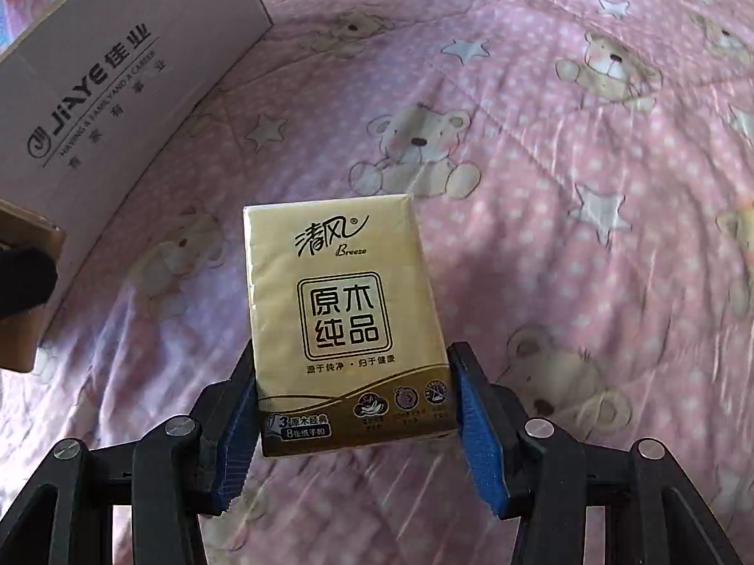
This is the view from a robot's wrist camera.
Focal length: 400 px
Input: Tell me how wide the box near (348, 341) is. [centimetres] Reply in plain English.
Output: The physical width of the box near (348, 341) comes out to 4.9 centimetres.
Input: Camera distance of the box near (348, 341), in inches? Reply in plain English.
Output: From the lens, the box near (348, 341) is about 4.0 inches away.
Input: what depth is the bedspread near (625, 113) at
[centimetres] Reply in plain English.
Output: The depth of the bedspread near (625, 113) is 15.9 centimetres.
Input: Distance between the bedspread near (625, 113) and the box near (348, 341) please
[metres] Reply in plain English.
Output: A string stretched from the bedspread near (625, 113) to the box near (348, 341) would measure 0.175 metres.
